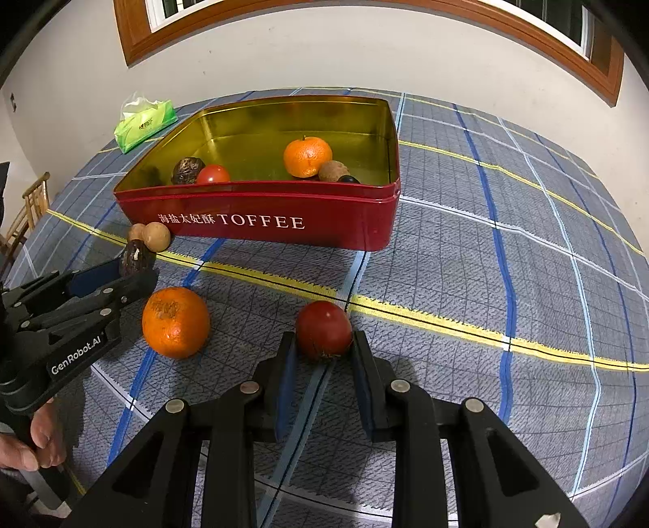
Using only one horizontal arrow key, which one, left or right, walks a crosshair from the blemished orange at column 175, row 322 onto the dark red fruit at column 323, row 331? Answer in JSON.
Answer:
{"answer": "right"}
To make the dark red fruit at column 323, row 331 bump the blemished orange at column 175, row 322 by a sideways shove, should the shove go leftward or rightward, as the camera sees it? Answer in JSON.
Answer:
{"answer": "leftward"}
